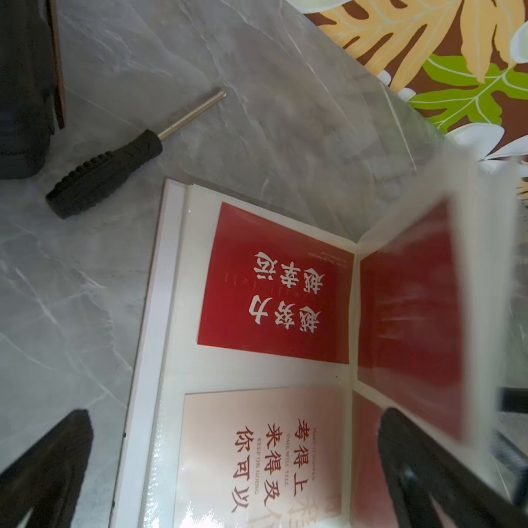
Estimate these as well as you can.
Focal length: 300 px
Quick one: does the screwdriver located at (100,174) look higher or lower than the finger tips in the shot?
higher

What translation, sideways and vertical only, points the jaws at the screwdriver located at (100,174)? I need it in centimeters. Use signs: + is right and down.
(-7.4, -5.3)

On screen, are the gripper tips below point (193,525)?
no

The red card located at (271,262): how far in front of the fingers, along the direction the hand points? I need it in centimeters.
14.9

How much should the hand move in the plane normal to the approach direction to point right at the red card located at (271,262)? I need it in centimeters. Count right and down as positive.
(3.1, 2.0)

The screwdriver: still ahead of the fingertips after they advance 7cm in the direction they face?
yes

